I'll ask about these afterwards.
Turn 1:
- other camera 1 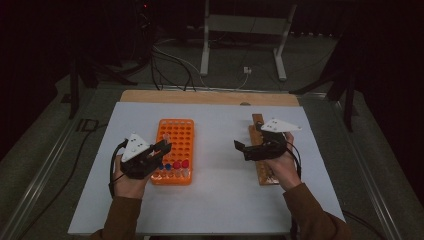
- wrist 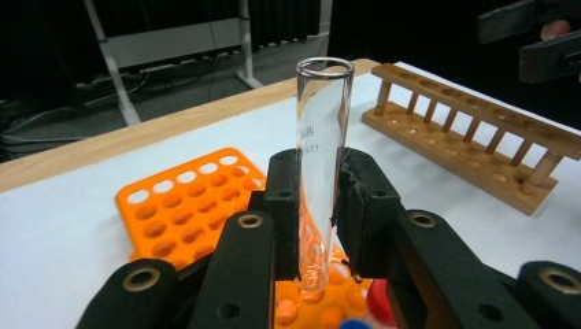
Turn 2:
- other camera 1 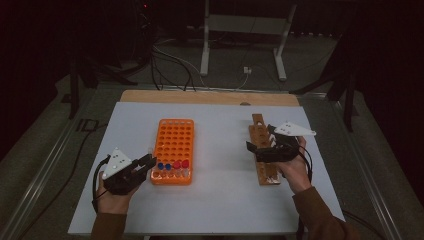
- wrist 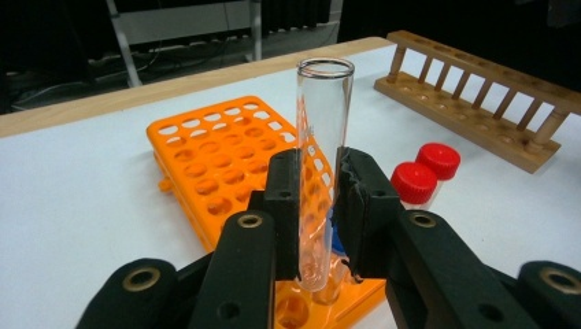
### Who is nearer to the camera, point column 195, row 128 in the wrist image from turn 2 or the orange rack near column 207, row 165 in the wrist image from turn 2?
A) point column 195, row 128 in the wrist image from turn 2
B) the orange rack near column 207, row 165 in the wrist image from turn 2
B

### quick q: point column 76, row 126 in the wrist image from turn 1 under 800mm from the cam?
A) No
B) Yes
A

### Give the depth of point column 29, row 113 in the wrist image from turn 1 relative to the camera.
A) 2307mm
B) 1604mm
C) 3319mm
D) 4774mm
B

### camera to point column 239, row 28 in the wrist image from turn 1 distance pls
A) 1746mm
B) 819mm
A

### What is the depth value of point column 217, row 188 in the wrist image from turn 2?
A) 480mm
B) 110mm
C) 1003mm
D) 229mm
D

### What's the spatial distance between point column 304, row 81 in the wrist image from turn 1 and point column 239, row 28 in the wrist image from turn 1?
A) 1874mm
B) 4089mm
A

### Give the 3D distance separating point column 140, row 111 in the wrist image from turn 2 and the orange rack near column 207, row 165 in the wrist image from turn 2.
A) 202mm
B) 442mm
A

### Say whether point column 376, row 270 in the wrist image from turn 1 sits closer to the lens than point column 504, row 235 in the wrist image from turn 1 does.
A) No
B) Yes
B

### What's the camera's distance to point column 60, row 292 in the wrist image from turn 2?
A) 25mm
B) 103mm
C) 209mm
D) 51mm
C

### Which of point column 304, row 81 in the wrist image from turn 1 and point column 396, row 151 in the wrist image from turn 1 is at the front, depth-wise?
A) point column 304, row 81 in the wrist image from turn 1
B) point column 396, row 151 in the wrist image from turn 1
A

